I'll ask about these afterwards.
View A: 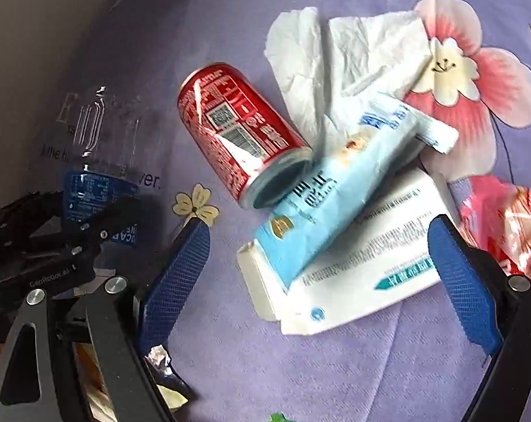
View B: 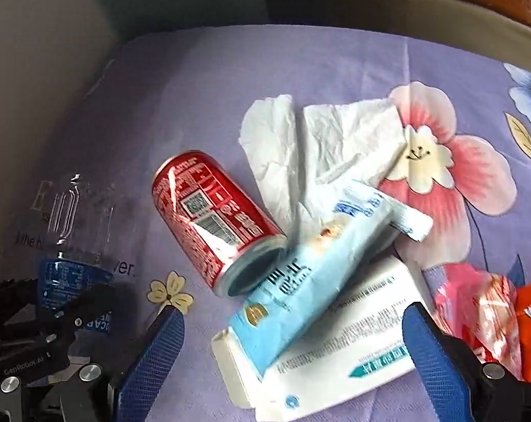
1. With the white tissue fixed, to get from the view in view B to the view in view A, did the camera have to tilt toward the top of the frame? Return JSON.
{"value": "no"}
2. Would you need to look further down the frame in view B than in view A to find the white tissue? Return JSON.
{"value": "yes"}
